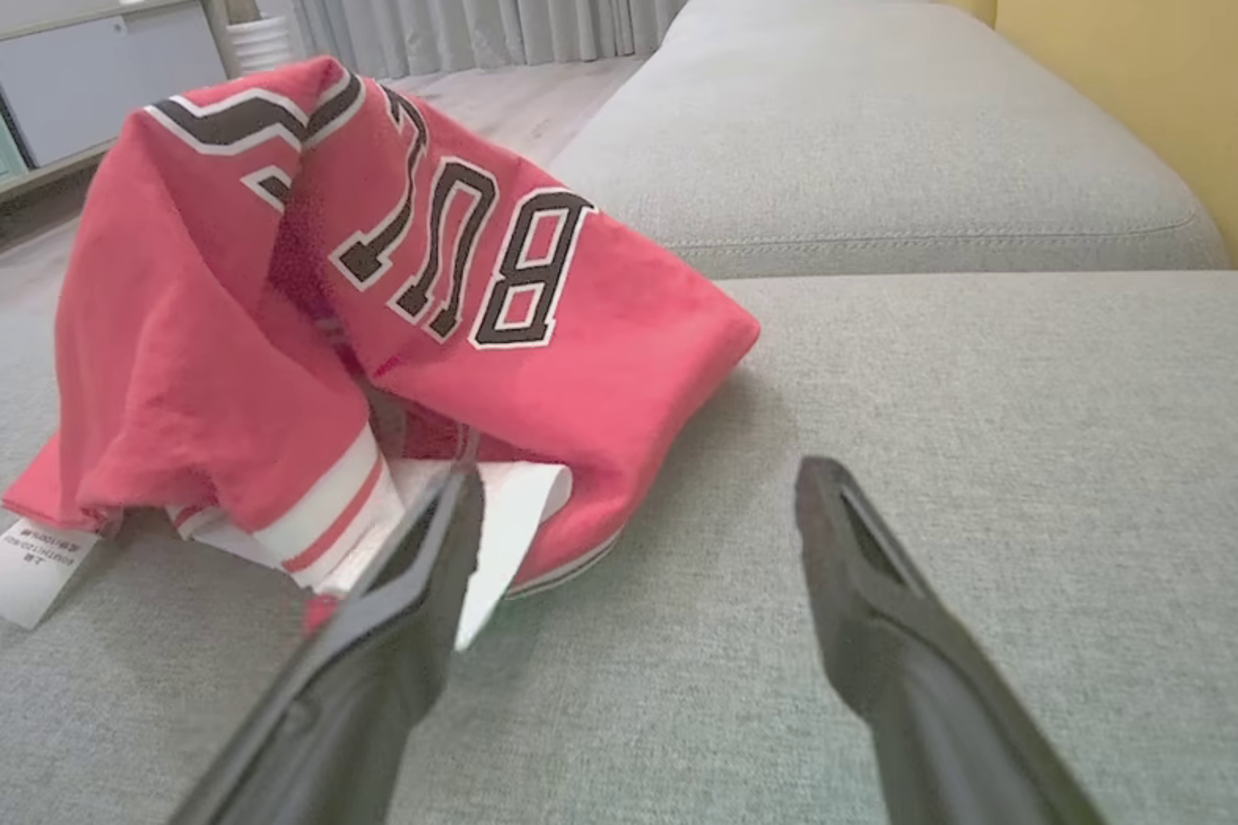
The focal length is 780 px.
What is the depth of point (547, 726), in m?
0.18
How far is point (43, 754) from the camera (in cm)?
19.4
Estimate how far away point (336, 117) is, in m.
0.19
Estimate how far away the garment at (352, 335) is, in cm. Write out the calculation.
True size ~ 15.4 cm
Endpoints: (72, 259), (681, 426)
Size in the image = sqrt((681 - 72)**2 + (426 - 259)**2) = 631 px
Depth = focal length * true size / size in the image = 780 * 15.4 / 631 = 19.0 cm
